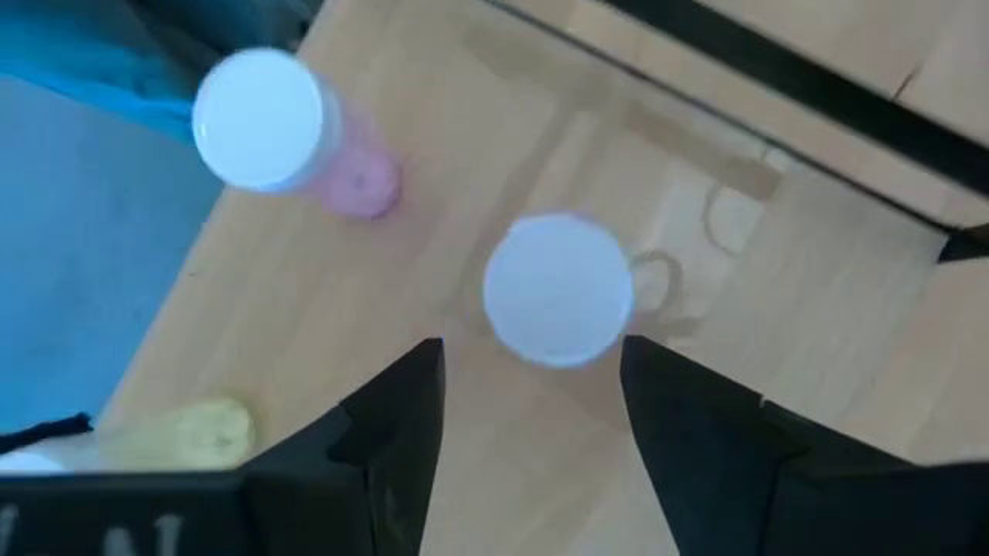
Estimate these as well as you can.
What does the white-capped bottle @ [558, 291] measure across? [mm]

25 millimeters

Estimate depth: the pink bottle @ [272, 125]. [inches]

3.6 inches

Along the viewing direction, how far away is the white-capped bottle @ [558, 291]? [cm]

8.4 centimeters

